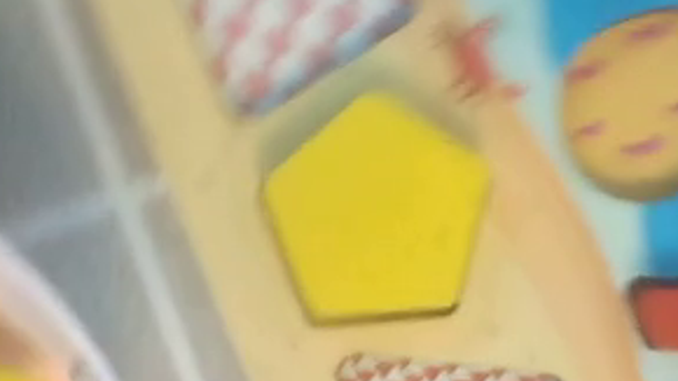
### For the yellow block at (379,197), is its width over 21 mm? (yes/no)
Yes

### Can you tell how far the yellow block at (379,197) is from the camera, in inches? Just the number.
8.7

